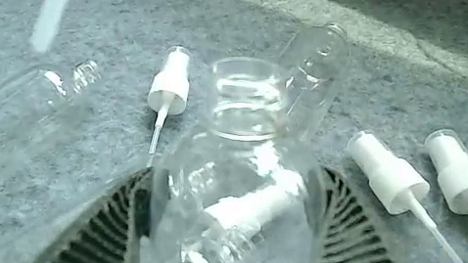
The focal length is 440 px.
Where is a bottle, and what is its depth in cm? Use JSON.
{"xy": [238, 201], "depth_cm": 10.4}
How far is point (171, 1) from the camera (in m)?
0.35
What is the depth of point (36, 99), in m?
0.27
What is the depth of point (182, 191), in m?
0.11
